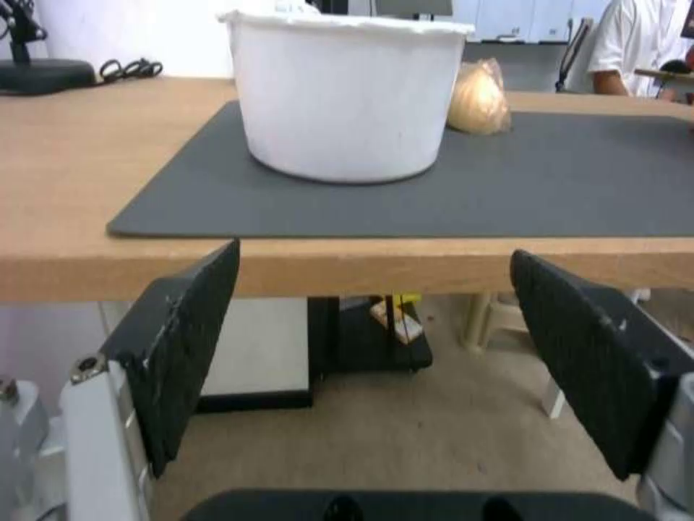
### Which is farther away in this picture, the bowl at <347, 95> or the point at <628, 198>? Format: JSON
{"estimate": "point at <628, 198>"}

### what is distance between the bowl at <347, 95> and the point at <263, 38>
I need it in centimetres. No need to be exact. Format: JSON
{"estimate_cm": 7}

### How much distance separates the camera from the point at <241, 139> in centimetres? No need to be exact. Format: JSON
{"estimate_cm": 39}

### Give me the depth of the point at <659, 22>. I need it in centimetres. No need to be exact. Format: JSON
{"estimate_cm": 178}

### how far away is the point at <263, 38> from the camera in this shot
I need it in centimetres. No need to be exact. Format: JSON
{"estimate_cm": 26}

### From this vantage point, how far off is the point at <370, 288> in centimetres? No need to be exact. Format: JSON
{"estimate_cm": 25}

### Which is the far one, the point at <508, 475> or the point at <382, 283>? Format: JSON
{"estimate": "point at <508, 475>"}

